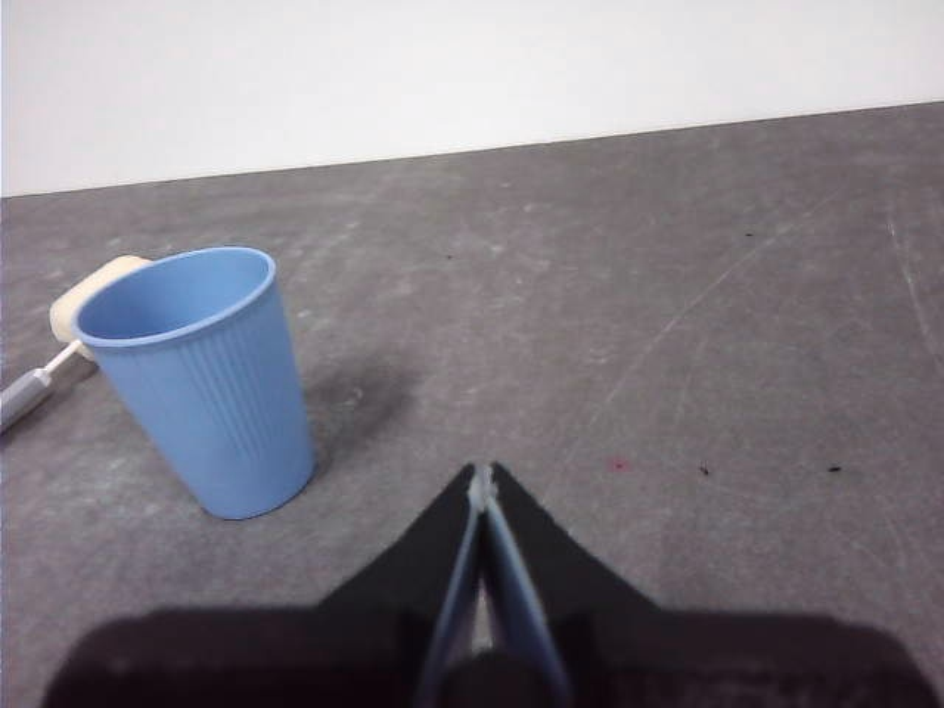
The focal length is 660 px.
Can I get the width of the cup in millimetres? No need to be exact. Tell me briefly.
Something like 70 mm.

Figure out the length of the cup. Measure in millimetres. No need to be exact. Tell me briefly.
Roughly 124 mm at its longest.

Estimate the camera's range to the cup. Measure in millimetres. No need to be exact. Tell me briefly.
Looks like 260 mm.

